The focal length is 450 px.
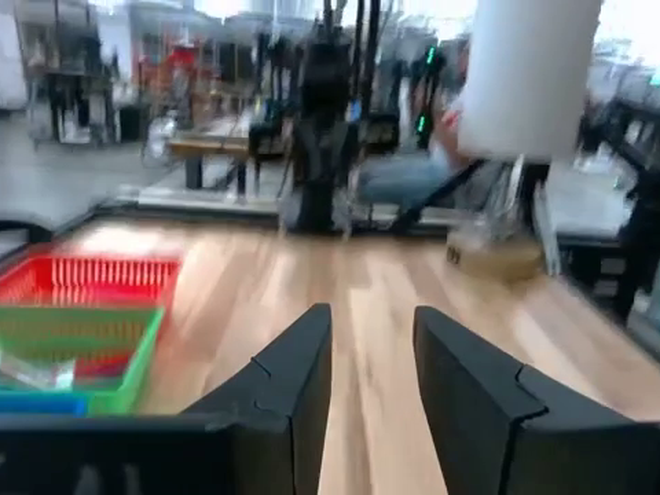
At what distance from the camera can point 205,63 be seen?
14.897ft

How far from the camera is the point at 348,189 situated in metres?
0.748

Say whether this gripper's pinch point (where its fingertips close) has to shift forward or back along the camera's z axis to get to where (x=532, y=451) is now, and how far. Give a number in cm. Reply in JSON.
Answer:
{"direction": "back", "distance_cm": 5.4}

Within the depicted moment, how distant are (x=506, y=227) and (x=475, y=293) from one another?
174 mm

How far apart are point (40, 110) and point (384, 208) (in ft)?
18.180

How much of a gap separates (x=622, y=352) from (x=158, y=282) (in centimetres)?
50.0

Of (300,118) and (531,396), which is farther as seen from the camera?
(300,118)

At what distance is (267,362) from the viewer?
0.242ft

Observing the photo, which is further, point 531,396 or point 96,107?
point 96,107

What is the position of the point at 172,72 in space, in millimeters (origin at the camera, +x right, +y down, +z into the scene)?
(-1622, -1810, 4623)

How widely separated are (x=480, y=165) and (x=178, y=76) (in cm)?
461.8

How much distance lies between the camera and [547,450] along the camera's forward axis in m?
0.052

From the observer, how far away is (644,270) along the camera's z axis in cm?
78.5

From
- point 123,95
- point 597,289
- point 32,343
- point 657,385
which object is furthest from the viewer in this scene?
point 123,95

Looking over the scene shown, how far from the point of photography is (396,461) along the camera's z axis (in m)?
0.308

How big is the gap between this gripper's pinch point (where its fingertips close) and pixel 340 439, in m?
0.246

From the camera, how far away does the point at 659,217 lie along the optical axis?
0.756m

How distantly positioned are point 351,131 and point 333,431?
1.198ft

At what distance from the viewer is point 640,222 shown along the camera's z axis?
779 millimetres

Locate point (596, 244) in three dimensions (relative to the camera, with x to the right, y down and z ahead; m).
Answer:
(0.478, -0.006, 0.784)

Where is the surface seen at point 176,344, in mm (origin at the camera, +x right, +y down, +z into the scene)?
(-144, 91, 420)

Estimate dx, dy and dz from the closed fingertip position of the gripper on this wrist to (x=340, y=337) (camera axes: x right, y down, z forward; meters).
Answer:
(-0.002, 0.072, 0.346)

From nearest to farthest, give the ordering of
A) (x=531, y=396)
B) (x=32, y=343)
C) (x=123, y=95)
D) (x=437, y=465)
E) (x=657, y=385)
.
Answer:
(x=531, y=396)
(x=437, y=465)
(x=32, y=343)
(x=657, y=385)
(x=123, y=95)

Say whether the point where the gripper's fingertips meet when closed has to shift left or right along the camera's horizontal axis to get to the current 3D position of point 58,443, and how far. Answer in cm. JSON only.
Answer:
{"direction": "left", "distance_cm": 3.4}

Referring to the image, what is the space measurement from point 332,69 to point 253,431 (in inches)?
22.46

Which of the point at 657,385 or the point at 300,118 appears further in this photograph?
the point at 300,118

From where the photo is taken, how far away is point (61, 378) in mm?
349
